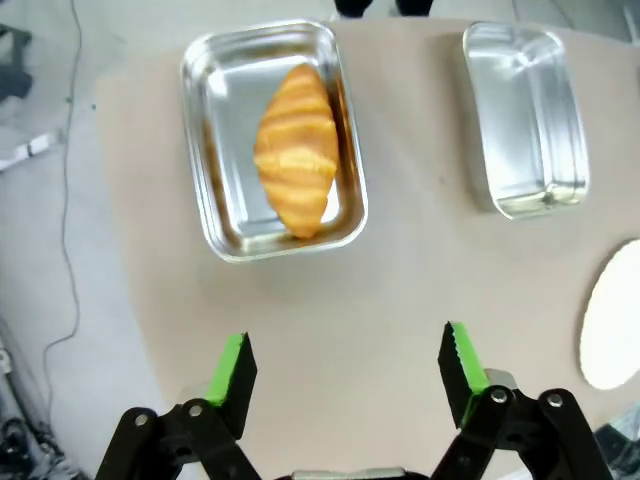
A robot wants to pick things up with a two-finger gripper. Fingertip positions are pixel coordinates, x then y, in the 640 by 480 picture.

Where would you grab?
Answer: [[441, 106], [484, 106]]

